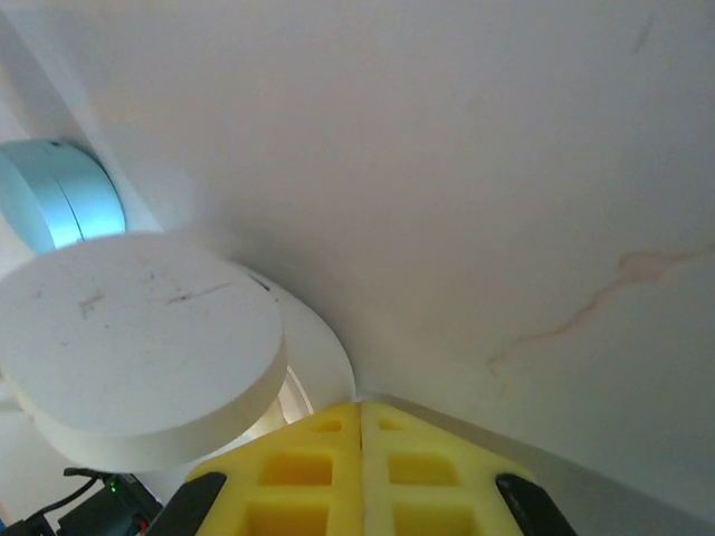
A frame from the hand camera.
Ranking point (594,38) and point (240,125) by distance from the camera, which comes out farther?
Point (240,125).
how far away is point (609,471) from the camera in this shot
6.5 cm.
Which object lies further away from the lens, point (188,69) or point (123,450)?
Point (188,69).
